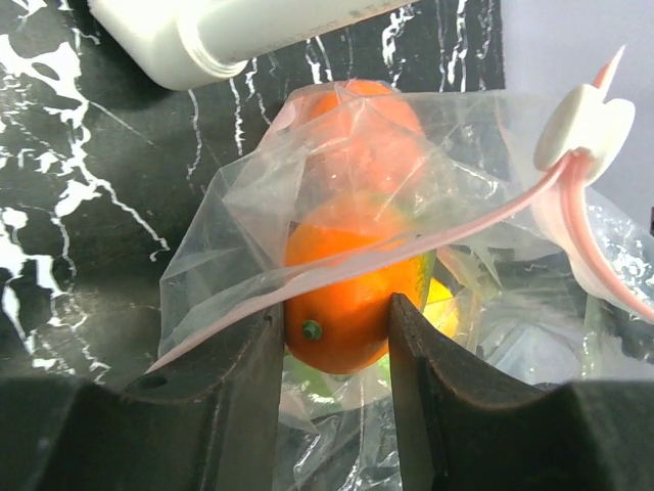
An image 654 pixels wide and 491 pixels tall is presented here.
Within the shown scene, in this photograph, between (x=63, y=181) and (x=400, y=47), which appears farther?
(x=400, y=47)

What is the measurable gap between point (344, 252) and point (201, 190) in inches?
4.75

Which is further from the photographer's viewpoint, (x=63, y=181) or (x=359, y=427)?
(x=359, y=427)

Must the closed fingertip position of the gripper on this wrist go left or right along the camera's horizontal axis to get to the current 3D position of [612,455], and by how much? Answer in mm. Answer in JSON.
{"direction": "right", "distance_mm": 17}

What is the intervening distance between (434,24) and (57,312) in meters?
0.377

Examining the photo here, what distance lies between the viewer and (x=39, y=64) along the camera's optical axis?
17.7cm

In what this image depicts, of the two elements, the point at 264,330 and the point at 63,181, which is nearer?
the point at 264,330

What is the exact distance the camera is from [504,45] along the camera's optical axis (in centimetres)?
53.4

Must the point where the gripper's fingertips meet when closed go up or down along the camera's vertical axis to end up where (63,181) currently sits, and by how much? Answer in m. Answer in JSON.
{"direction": "up", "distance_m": 0.045}

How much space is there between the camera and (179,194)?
223 millimetres

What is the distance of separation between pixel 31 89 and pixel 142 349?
0.393 feet

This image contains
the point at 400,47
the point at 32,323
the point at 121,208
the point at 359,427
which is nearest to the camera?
the point at 32,323

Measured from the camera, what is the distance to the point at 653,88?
0.478m

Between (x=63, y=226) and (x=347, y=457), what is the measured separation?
0.248 m

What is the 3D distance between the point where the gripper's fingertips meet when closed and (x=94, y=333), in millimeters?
117

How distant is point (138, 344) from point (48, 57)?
0.128 meters

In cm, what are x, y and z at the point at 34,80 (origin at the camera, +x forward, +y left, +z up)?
(17.6, 11.4, 6.5)

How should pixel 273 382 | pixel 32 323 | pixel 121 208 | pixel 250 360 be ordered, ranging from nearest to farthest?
pixel 250 360, pixel 273 382, pixel 32 323, pixel 121 208

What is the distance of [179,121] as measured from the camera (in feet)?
0.726

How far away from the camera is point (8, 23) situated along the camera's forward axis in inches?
6.66

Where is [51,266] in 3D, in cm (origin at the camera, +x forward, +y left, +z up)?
(18.3, 11.3, -0.9)

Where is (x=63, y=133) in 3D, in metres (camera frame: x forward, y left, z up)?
(0.184, 0.108, 0.046)

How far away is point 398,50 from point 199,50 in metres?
0.230

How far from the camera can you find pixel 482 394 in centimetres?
6.7

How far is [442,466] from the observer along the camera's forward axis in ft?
0.211

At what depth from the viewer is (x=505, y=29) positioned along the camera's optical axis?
52.9cm

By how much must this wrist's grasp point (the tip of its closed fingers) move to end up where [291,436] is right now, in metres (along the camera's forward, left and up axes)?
(0.133, 0.026, -0.103)
